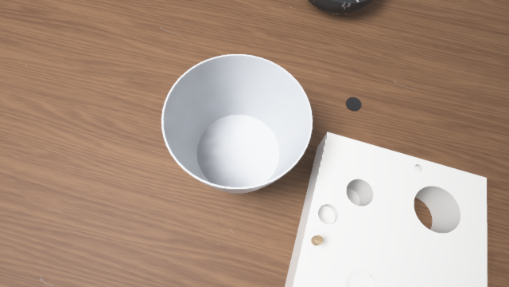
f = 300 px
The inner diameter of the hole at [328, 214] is 0.9 in.
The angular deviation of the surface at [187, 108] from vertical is 11 deg.
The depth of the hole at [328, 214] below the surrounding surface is 0.5 in.
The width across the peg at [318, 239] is 0.4 in.
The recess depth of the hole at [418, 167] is 0.2 in.
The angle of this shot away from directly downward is 22 deg.
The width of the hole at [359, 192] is 1.3 in.
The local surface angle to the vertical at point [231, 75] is 10 deg.
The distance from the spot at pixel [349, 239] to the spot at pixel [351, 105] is 8.2 in.
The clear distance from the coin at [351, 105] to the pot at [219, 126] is 4.7 in.
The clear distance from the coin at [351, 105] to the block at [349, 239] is 2.9 in.
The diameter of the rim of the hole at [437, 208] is 2.1 in.
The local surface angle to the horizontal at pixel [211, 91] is 79 deg.
